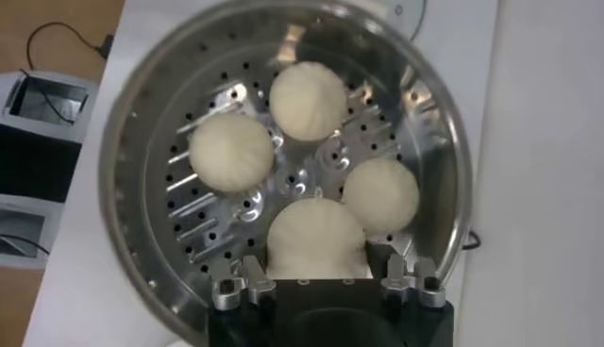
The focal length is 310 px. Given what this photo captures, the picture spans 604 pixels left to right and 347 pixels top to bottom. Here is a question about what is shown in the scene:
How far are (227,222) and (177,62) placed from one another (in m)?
0.15

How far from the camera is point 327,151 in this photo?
317 mm

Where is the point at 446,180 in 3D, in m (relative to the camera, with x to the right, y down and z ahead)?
(0.124, 0.001, 0.269)

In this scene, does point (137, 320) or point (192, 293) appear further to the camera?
point (137, 320)

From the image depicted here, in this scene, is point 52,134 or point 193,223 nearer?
point 193,223

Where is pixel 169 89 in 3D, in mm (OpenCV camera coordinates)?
(-127, -85, 290)

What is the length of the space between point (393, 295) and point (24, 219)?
1075mm

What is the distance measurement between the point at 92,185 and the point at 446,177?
0.44 meters

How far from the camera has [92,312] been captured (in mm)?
406

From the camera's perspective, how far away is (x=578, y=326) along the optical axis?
485mm

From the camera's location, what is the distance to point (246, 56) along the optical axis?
0.32 meters

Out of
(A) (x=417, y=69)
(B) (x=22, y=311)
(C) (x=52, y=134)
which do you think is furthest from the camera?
(B) (x=22, y=311)

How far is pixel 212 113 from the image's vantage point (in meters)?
0.31

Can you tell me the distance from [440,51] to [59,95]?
106.2 cm

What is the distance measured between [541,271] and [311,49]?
49.0cm

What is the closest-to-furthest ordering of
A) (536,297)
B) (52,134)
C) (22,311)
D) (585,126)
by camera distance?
(536,297) → (585,126) → (52,134) → (22,311)

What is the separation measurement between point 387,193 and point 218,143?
153 millimetres

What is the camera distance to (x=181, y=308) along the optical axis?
0.792 feet

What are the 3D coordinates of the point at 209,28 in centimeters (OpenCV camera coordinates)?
(-7.9, -12.5, 25.7)

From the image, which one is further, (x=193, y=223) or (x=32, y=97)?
(x=32, y=97)

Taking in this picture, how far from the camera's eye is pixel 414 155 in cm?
31.0

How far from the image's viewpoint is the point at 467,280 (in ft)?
1.55

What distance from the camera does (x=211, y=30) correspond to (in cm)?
26.1
